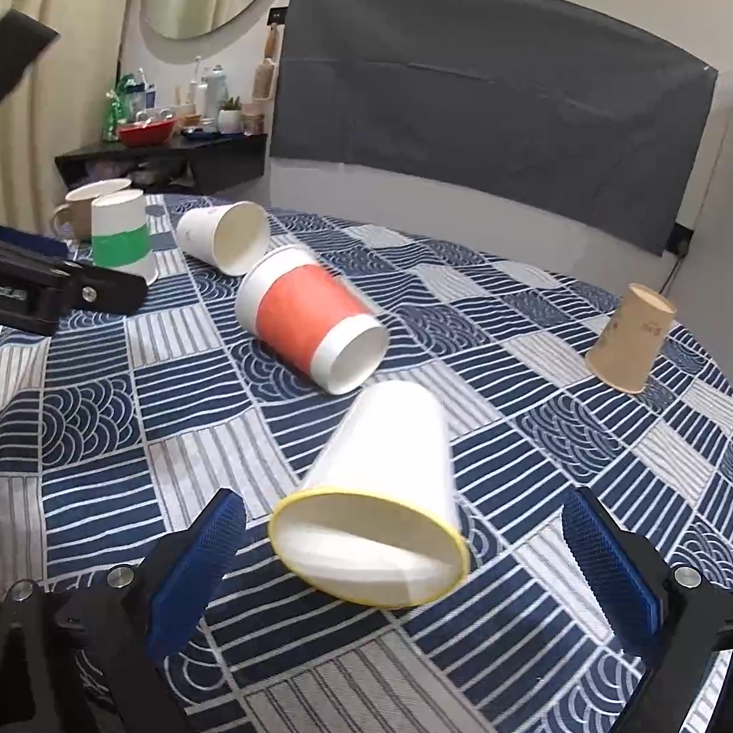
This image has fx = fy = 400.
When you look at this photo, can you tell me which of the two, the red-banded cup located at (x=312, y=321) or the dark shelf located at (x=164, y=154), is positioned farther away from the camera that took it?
dark shelf
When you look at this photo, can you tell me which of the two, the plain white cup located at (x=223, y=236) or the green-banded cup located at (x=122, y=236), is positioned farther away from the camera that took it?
plain white cup
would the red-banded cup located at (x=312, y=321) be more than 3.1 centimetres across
yep
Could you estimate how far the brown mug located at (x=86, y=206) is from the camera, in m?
0.357
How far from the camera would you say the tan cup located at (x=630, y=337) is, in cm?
31.5
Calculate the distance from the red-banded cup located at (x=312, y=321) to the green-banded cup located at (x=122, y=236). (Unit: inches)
8.9
